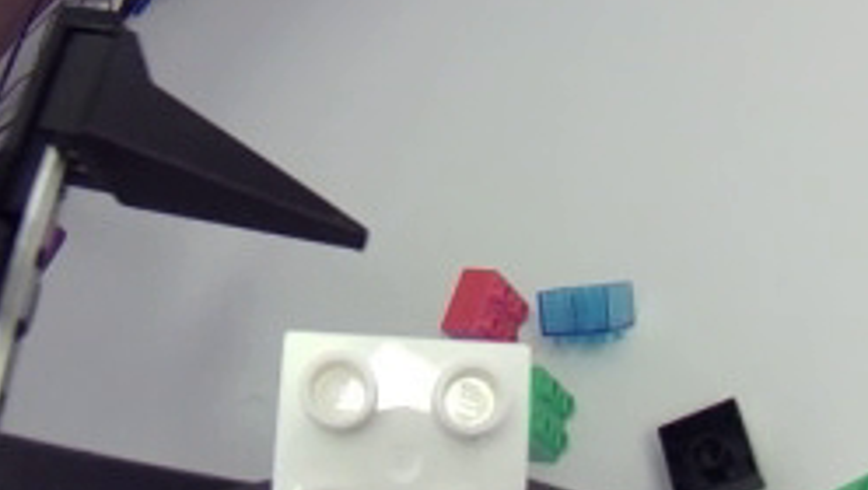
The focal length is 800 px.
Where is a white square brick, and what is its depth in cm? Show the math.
Position in the image: (404, 411)
Edge pixels: (274, 455), (522, 468)
Apparent span = sqrt((522 - 274)**2 + (468 - 455)**2) = 248 px
Physical span ~ 3.1 cm
Depth = focal length * physical span / apparent span = 800 * 3.1 / 248 = 10.0 cm
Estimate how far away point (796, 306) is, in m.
0.292
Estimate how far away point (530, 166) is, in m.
0.416
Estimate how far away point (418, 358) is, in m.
0.099
